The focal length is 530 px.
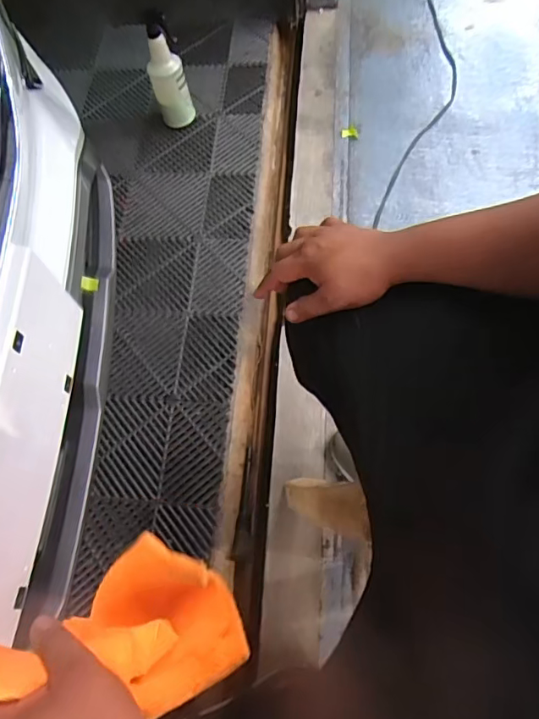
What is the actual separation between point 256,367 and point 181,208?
1.462 feet

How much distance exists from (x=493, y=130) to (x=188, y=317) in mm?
994

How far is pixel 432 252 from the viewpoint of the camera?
51.4cm

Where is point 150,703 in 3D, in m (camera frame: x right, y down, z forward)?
(-0.092, 0.264, 0.413)

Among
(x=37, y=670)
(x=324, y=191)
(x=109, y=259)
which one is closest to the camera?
(x=37, y=670)

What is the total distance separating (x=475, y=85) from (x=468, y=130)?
234 millimetres

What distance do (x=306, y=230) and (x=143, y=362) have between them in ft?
2.052

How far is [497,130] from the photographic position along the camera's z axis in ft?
4.768

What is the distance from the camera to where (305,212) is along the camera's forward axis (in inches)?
50.13

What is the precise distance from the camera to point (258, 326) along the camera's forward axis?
1165 millimetres

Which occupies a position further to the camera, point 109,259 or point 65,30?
point 65,30

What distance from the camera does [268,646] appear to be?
858mm

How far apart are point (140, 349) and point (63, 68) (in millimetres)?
868

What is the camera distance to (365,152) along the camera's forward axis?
55.24 inches

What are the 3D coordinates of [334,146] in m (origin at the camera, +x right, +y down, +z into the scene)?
(0.168, -0.551, 1.370)

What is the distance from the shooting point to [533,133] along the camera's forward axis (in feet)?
4.714

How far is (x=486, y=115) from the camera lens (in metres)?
1.488

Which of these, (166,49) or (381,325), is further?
(166,49)

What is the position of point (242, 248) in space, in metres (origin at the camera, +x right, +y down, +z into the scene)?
(-0.063, -0.256, 1.219)

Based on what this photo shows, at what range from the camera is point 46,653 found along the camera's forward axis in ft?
1.234

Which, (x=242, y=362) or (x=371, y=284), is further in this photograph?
(x=242, y=362)

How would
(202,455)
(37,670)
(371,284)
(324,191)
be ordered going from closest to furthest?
(37,670) → (371,284) → (202,455) → (324,191)

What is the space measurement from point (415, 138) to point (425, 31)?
59.8cm
